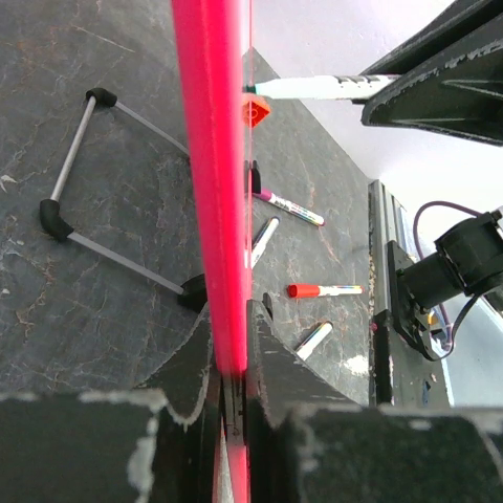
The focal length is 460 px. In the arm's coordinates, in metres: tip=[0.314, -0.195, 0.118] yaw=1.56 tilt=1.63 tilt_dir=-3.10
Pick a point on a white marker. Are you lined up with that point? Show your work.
White marker: pixel (272, 222)
Where the gripper would land, going straight down: (79, 422)
Gap right in the image ≈ 0.141 m
Gap up in the image ≈ 0.241 m
Image right, in the arm's axes = (cos(yaw), sin(yaw)) = (cos(1.56), sin(1.56)) = (0.011, 1.000)
Image up, in the arm's axes = (-sin(yaw), cos(yaw)) = (-1.000, 0.011)
Move = gap right × image right + gap up × image up = 0.141 × (0.011, 1.000) + 0.241 × (-1.000, 0.011) = (-0.239, 0.144) m
Goal = tip + move = (0.314, -0.195) + (-0.239, 0.144) = (0.075, -0.051) m
Distance to move = √((-0.239)² + 0.144²) = 0.279 m
Lined up (within 0.02 m)? 0.279 ≥ 0.02, so no
